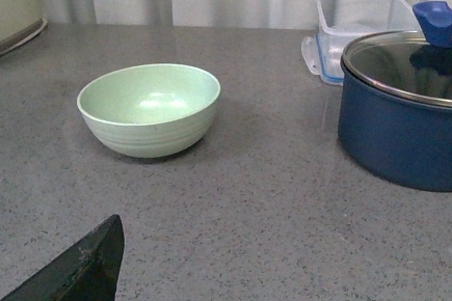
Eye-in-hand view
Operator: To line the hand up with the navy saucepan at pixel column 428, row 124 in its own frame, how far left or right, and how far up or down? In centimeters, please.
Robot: right 12.7 and down 8.3
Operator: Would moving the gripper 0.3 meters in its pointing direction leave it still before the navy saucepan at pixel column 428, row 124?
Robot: no
